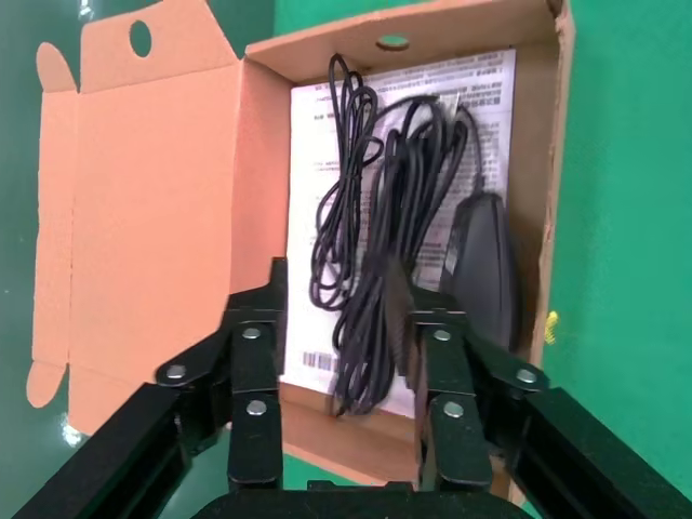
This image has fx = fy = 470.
Length of the straight line joining the white leaflet @ column 313, row 141 and the spot at pixel column 643, row 167?
0.175 m
I want to know how far the spot at pixel column 580, row 111 is from the camera.
0.225 m
Distance to the white leaflet @ column 313, row 141 exceeds distance to the spot at pixel column 643, row 167 by how much?
0.083 m
Need to know the nearer one: the spot at pixel column 366, row 239 or the spot at pixel column 568, row 238.
the spot at pixel column 568, row 238
What is the depth value of the spot at pixel column 630, row 378?
0.220 m
From the spot at pixel column 366, row 239, how far is the spot at pixel column 656, row 338?
0.144 m
